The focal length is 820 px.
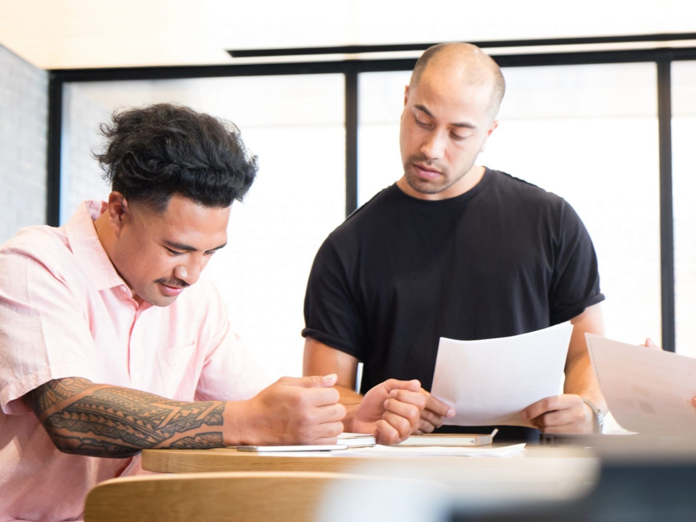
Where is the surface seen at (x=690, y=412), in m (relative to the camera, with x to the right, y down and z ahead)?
(0.58, 0.26, 1.39)

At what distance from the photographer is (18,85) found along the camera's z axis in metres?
4.33

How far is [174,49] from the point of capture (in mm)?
4352

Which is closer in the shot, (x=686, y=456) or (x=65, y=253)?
(x=686, y=456)

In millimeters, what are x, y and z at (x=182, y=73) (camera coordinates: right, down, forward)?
(-935, -1063, 4645)

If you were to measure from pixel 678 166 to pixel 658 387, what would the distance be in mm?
3163

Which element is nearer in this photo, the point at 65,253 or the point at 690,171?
the point at 65,253

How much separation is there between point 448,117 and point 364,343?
58 cm

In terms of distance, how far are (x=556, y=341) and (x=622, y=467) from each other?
1.08 meters

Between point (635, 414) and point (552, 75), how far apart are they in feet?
10.7

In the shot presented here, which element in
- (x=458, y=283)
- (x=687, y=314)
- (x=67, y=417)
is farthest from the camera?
(x=687, y=314)

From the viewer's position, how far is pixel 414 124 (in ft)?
6.43

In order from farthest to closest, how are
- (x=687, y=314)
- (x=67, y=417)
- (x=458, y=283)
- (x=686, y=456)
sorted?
(x=687, y=314) > (x=458, y=283) > (x=67, y=417) > (x=686, y=456)

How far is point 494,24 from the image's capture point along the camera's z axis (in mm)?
3958

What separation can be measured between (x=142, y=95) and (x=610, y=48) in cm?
260

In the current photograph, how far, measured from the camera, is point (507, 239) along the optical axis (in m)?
1.98

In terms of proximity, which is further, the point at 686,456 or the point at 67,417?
the point at 67,417

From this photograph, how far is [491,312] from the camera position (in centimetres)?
193

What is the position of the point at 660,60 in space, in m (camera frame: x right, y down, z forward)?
(1.63, -1.04, 4.31)

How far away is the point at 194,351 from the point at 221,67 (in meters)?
3.22

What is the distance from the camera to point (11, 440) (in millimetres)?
1404

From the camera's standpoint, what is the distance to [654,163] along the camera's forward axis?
14.0 feet

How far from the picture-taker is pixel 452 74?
193 cm
